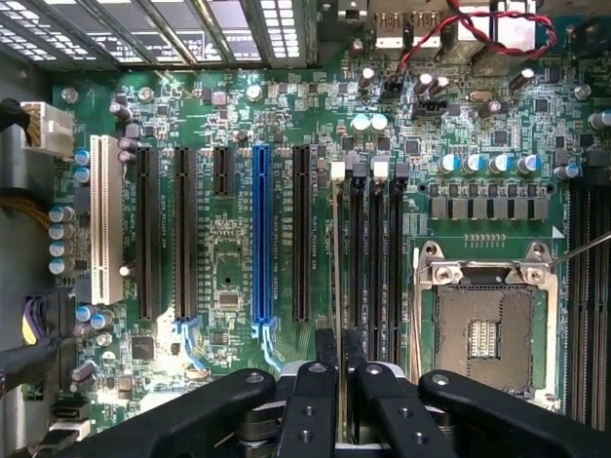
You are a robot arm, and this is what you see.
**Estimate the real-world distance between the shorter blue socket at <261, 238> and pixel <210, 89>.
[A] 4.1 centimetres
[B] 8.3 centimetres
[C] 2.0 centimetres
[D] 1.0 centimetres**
B

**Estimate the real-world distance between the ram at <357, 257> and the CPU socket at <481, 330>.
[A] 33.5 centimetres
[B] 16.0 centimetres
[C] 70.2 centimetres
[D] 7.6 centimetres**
D

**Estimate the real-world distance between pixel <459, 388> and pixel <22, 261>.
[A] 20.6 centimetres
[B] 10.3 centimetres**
A

